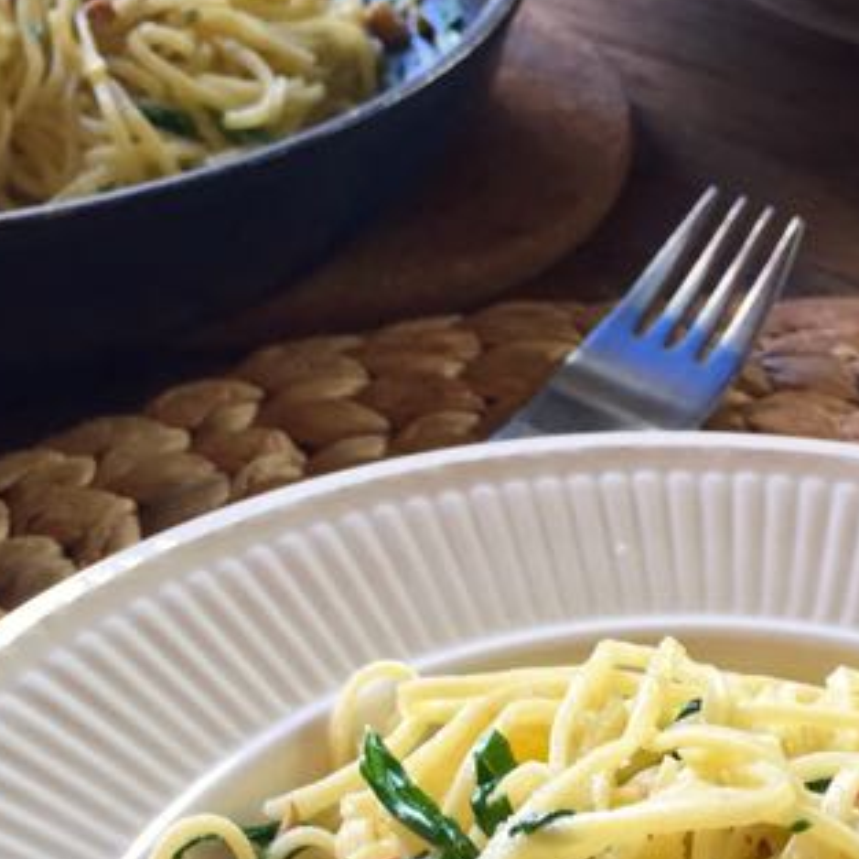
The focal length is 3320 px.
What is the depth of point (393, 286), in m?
0.643
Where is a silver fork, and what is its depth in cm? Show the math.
Location: (671, 327)
Opposite edges: (492, 437), (797, 215)
Size in pixels = √((797 - 492)² + (437 - 215)²) = 377 px
Real size ≈ 6.9 cm
Distance = focal length · real size / size in pixels = 3320 · 6.9 / 377 = 60.8 cm
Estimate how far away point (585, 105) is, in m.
0.701
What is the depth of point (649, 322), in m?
0.614
